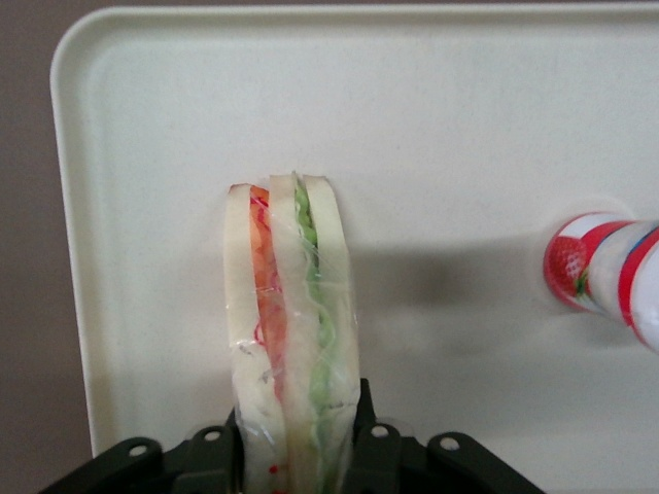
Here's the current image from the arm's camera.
- What is the full left/right, up/down, forward/back move of the jaws toward the sandwich at [293, 329]? In millimetres, please.
- Left: 0 millimetres; up: 34 millimetres; back: 32 millimetres.
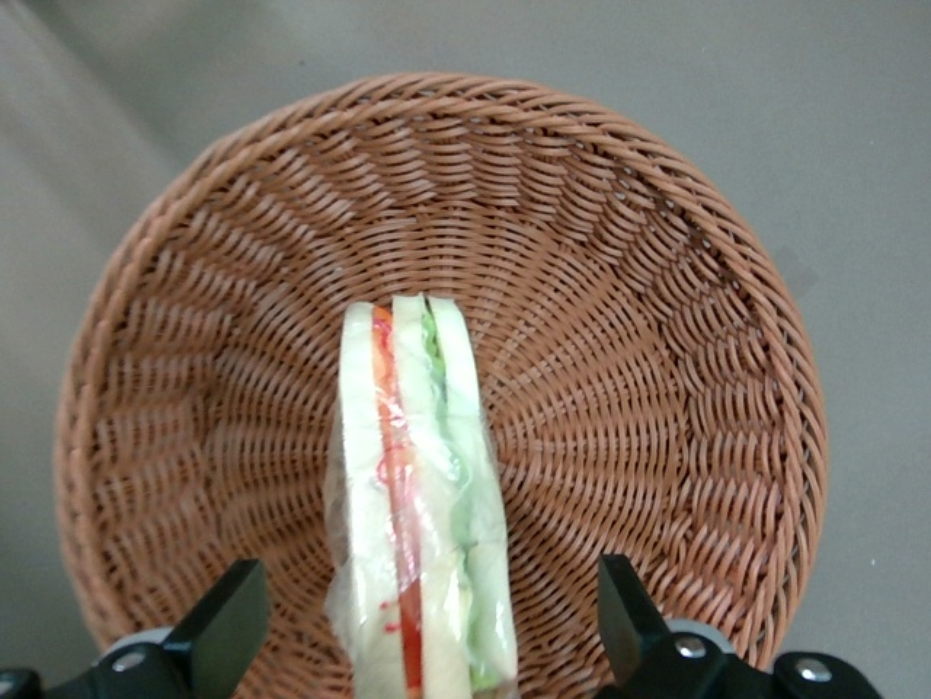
- What is the full left/right, up/down, forward/back move of the jaws toward the round reddish-brown wicker basket at [655, 366]? In millimetres, please.
- Right: 97 millimetres; up: 33 millimetres; forward: 99 millimetres.
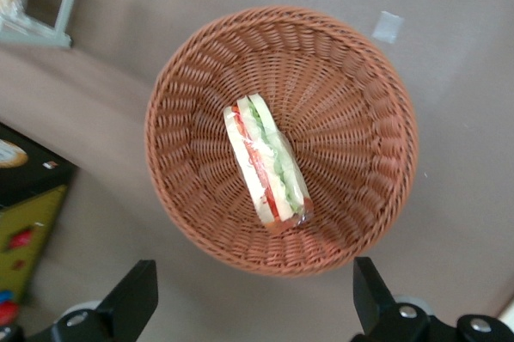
- What is the full left/right, up/down, forward/back move of the jaws toward the sandwich at [267, 167]? In millimetres, please.
- Right: 4 millimetres; up: 2 millimetres; forward: 156 millimetres.
